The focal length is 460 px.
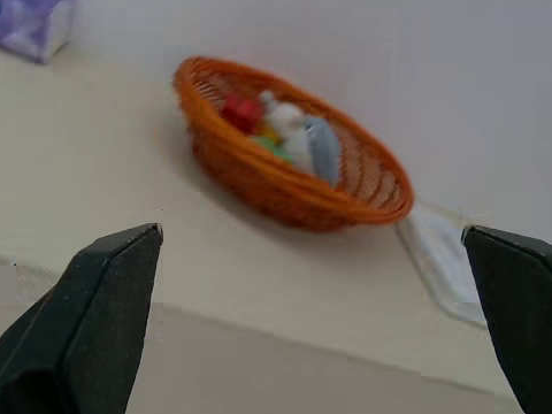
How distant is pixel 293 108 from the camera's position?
1.503ft

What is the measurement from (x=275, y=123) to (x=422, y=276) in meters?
0.234

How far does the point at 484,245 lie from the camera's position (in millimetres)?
95

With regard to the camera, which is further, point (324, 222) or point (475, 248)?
point (324, 222)

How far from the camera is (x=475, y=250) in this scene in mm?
99

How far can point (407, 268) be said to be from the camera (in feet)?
1.649

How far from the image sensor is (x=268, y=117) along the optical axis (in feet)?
1.485

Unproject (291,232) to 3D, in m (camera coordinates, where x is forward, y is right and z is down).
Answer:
(0.441, 0.015, 0.025)

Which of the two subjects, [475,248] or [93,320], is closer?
[93,320]

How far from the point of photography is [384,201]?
493mm

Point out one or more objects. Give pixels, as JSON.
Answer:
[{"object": "wicker basket", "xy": [297, 166]}]

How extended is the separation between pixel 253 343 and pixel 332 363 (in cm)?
6.1

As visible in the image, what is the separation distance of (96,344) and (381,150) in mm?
540

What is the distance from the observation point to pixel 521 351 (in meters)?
0.081

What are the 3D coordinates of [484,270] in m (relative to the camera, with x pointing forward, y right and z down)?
(0.096, 0.044, 0.014)

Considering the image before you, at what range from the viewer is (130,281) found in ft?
0.273

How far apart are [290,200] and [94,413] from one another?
344mm

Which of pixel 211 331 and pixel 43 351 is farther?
pixel 211 331
